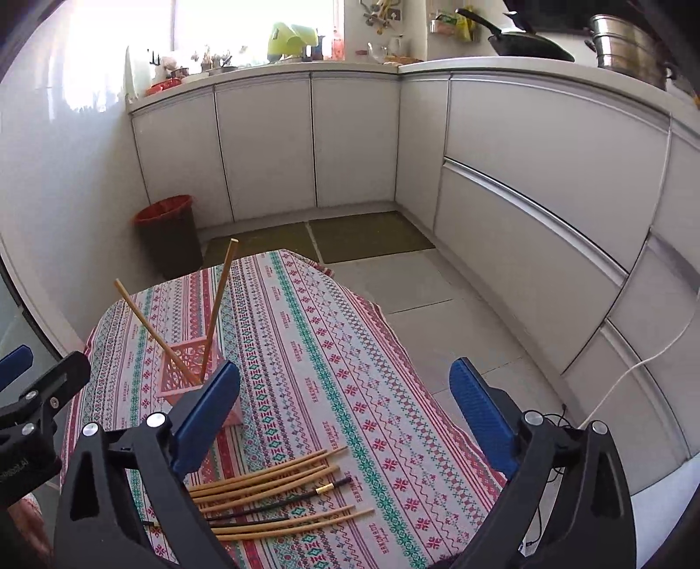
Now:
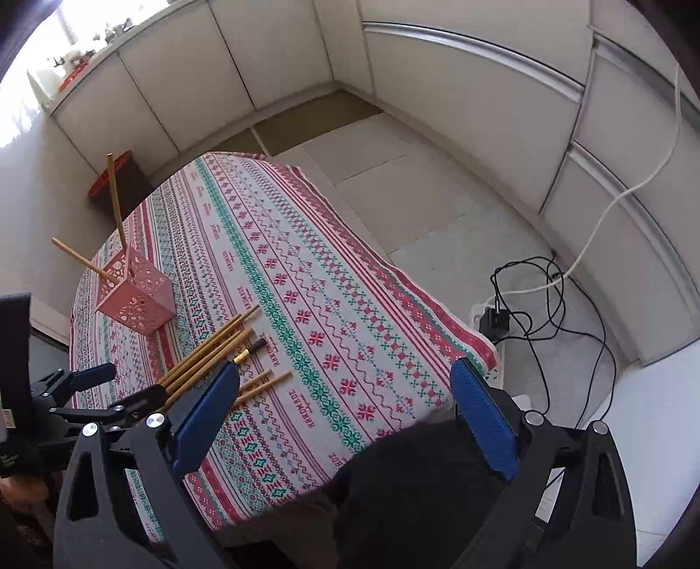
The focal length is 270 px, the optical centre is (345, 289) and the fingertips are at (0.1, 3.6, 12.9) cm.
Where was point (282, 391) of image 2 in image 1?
[362, 523]
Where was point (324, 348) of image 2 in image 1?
[406, 493]
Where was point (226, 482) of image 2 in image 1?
out of view
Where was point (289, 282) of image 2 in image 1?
[378, 431]
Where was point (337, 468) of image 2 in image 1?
out of view
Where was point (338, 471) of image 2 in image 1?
out of view
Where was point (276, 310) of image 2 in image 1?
[363, 454]
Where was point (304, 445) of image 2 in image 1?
[375, 566]
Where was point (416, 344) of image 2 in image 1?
[478, 494]
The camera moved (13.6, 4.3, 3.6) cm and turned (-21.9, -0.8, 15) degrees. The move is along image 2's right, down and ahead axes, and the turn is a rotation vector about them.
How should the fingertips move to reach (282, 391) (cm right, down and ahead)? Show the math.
In image 1: (362, 523)
Lens distortion: too large to triangulate
Estimated depth: about 24.6 cm
Right of the camera: about -6.2 cm
Down from the camera: about 10.0 cm
Offset = (right, down, depth) - fingertips = (-6.2, 10.0, 24.6) - (0.1, 3.6, 12.9) = (-6.3, 6.4, 11.7) cm
Would the fingertips close on that exact spot? no
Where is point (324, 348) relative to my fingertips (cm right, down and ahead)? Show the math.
In image 1: (406, 493)
Lens distortion: too large to triangulate
Estimated depth: about 25.8 cm
Right of the camera: about -2.1 cm
Down from the camera: about 5.8 cm
Offset = (right, down, depth) - fingertips = (-2.1, 5.8, 25.8) - (0.1, 3.6, 12.9) = (-2.2, 2.2, 12.9) cm
Would the fingertips close on that exact spot? no
